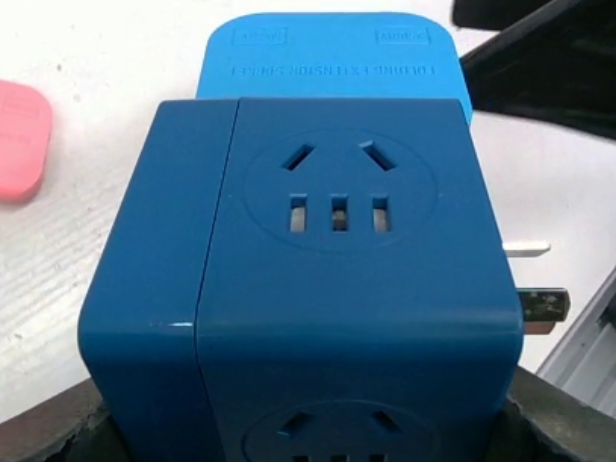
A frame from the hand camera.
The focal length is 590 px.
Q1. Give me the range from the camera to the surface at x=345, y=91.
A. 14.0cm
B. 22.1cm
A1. A

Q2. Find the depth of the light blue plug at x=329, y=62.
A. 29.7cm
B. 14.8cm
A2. B

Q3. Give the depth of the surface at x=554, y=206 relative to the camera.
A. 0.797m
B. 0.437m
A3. B

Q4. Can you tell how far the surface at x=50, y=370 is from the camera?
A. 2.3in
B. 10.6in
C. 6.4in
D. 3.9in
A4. B

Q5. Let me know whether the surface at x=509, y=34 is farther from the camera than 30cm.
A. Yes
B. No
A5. B

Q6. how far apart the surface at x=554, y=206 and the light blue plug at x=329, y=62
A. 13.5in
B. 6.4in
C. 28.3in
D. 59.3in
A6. A

